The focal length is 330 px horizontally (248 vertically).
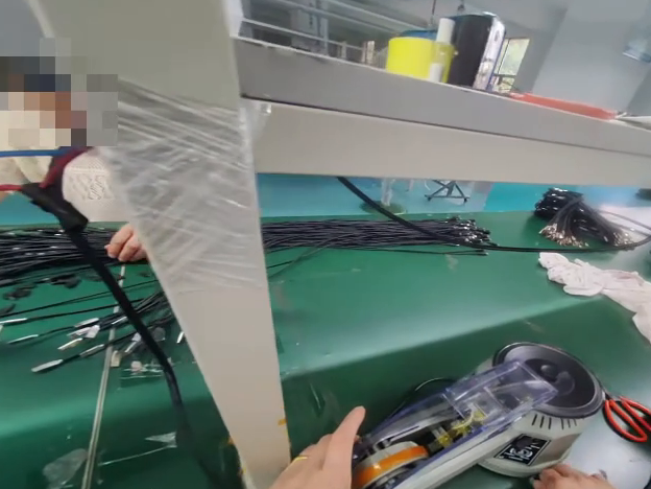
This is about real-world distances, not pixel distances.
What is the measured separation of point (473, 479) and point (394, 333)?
288 millimetres

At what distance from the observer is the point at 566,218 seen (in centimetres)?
106.9

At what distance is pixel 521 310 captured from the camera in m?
0.587

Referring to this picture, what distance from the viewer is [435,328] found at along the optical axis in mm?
537

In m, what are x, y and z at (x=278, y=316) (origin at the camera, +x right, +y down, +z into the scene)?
(-0.076, 0.163, 0.582)

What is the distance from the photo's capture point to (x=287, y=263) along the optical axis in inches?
29.74

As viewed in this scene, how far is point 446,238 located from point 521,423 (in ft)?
2.371

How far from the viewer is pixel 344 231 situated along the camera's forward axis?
91.2 cm

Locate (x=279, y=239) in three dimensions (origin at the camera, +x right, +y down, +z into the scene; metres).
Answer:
(-0.101, -0.012, 0.863)

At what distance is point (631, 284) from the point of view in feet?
2.294

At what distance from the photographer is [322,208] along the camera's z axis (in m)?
1.068

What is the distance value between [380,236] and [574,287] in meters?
0.535

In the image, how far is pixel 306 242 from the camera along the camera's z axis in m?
0.854

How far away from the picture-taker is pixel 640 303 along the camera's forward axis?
612 millimetres

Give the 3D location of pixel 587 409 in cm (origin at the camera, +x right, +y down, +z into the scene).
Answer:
(25.7, 21.8, 24.7)
